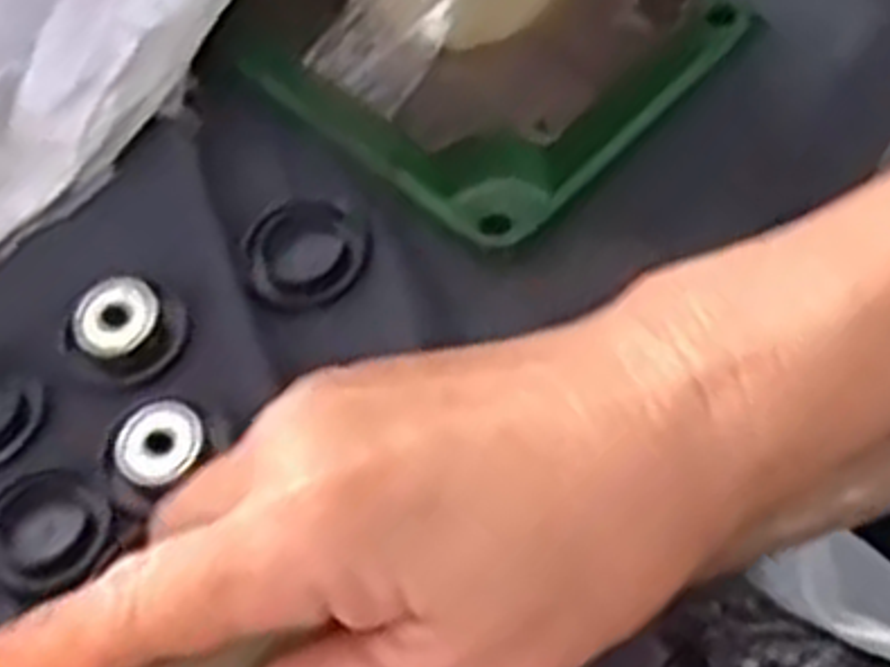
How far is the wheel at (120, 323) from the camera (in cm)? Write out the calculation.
Endpoints: (65, 329), (189, 329)
True size ≈ 3.4 cm
Size in the image = 189 - 65 = 124 px
Focal length ≈ 1620 px
Depth = focal length · true size / size in the image = 1620 · 3.4 / 124 = 44.4 cm
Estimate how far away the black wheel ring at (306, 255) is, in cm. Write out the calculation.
Endpoints: (243, 252), (369, 252)
True size ≈ 3.5 cm
Size in the image = 369 - 243 = 126 px
Depth = focal length · true size / size in the image = 1620 · 3.5 / 126 = 45.0 cm
